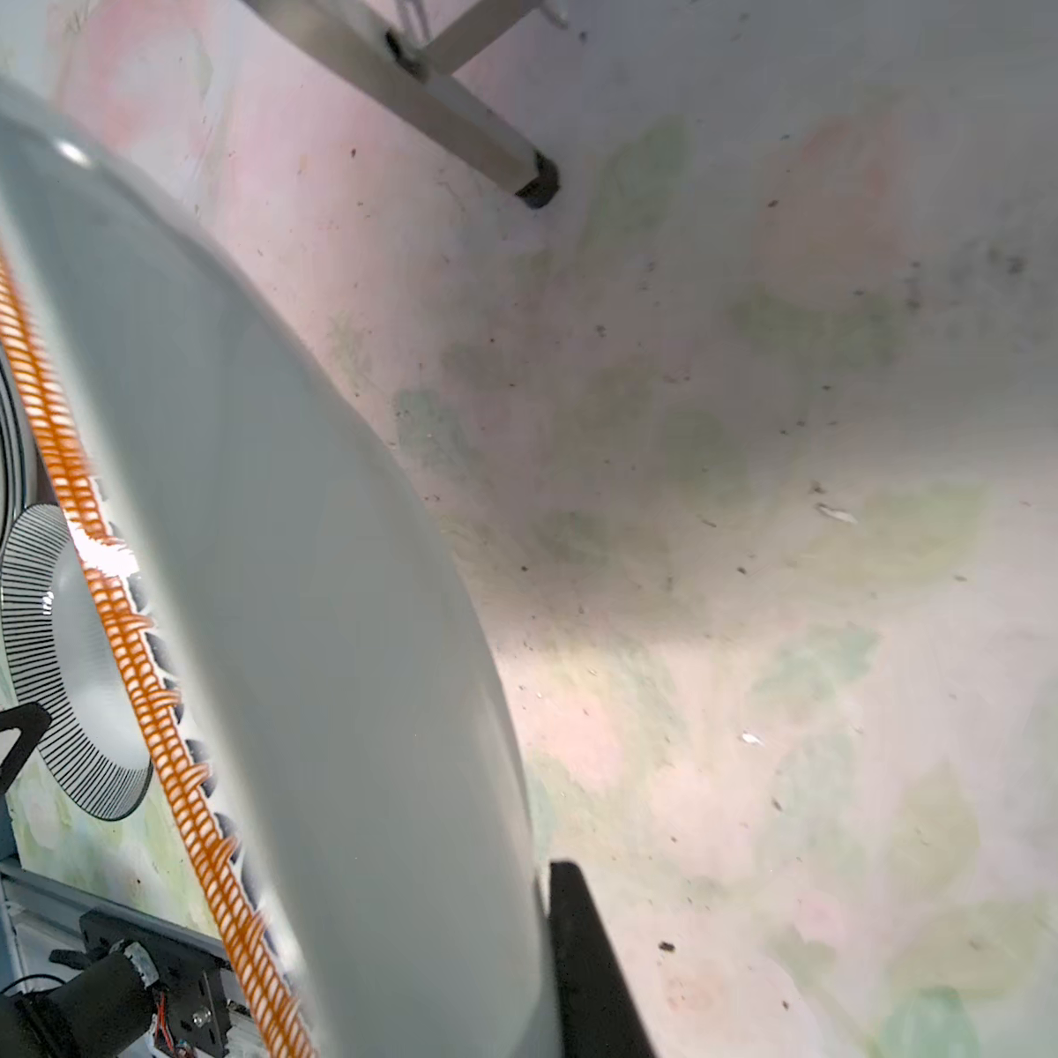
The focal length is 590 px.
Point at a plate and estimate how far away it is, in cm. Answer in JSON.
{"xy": [65, 674], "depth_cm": 45.1}
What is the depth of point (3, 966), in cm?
63.5
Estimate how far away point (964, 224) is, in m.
0.163
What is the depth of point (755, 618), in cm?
20.5
